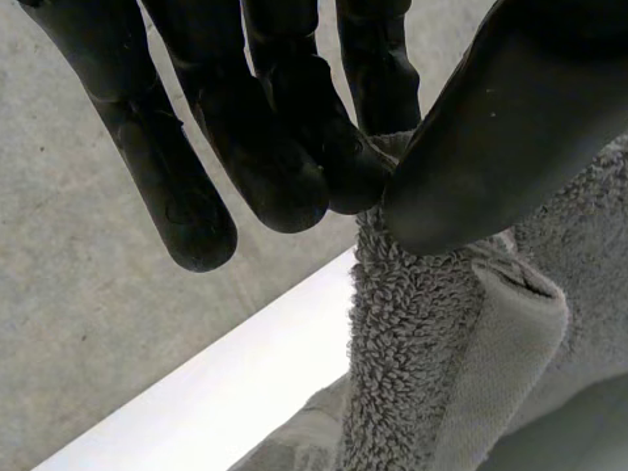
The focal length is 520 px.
Q1. Need depth of point <4, 225> from the camera. Measure in cm. Round it.
A1. Close to 61 cm.

Q2. So how far away from us is point <38, 349> in this picture in cm? Round it.
A2. Looks like 62 cm.

Q3. Give an estimate of the distance between point <38, 349> and point <184, 356>. Measure in cm. Round it.
A3. roughly 17 cm

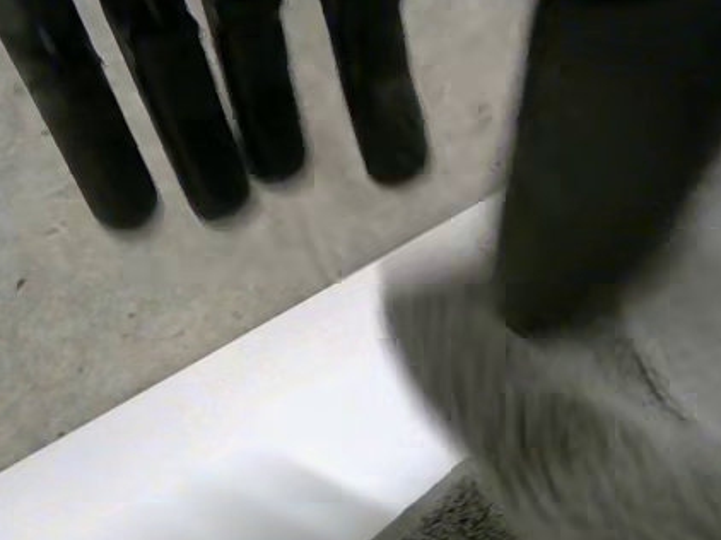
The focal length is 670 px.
Q4. Need depth of point <29, 255> from the camera. Measure in cm. Round it.
A4. Close to 42 cm.

Q5. So how far away from us is point <234, 469> in this picture in cm? Round it.
A5. Looks like 31 cm.

Q6. Give an estimate of the distance between point <467, 41> and point <31, 310>. Measure in cm. Round it.
A6. roughly 44 cm

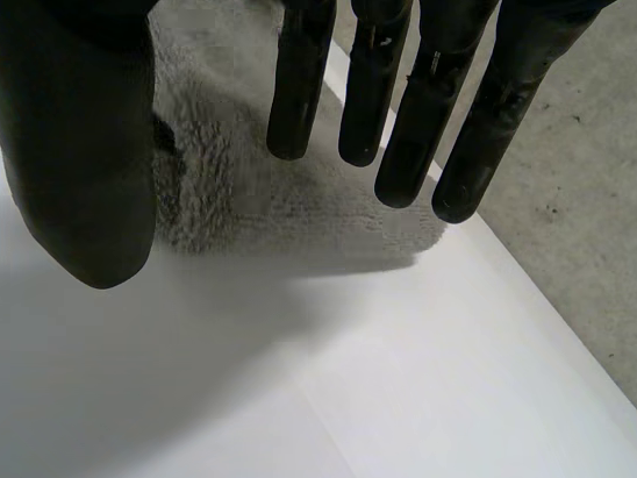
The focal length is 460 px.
Q7. Need depth of point <575, 313> from the camera. Measure in cm. Round it.
A7. Close to 60 cm.

Q8. So how far away from us is point <587, 393> in this picture in cm? Round it.
A8. Looks like 45 cm.

Q9. Give an estimate of the distance between point <507, 251> and point <587, 393>. Measure in cm. Round it.
A9. roughly 22 cm

